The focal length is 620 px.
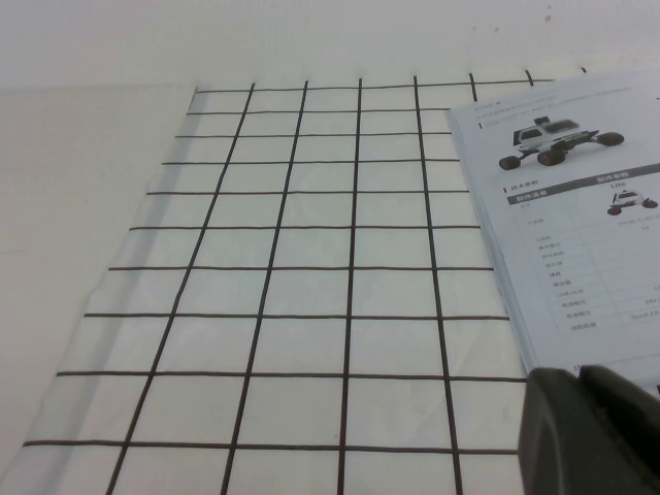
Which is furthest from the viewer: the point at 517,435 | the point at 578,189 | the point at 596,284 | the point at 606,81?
the point at 606,81

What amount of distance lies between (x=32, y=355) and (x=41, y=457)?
6.6 centimetres

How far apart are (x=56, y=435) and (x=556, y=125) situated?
371 millimetres

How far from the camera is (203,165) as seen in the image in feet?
1.508

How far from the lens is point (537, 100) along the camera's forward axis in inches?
18.85

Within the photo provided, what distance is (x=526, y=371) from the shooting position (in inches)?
11.71

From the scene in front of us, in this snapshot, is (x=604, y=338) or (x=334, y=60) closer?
(x=604, y=338)

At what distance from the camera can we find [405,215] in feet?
1.310

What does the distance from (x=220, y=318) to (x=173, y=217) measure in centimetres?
10.4

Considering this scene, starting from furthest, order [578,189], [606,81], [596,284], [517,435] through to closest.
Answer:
[606,81] > [578,189] > [596,284] > [517,435]

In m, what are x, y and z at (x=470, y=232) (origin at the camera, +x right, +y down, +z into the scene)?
(0.089, -0.014, 0.381)

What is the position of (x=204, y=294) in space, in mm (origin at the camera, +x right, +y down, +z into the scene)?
(-69, 22, 354)

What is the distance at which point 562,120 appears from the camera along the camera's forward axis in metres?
0.449

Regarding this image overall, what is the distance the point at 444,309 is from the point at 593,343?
73 mm

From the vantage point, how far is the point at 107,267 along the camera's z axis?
0.377 m

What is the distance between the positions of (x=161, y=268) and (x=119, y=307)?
0.036 metres

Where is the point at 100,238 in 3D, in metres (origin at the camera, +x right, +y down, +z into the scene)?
(-0.144, -0.011, 0.400)

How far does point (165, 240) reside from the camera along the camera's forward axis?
0.394 metres

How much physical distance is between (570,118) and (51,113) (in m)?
0.421

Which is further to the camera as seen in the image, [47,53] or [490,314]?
[47,53]

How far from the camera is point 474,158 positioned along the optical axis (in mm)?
442

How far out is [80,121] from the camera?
20.65 inches
